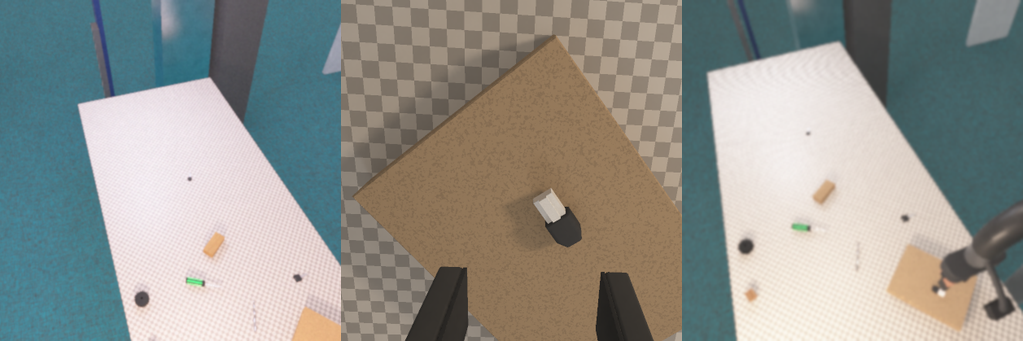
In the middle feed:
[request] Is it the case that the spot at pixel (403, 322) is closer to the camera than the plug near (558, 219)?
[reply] no
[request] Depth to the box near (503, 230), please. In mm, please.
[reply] Looks like 232 mm.
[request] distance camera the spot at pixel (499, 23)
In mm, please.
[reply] The depth is 221 mm.
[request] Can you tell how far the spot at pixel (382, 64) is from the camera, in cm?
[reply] About 23 cm.
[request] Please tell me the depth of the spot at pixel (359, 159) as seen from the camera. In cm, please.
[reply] That's 25 cm.
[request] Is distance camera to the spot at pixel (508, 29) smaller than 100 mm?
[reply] no
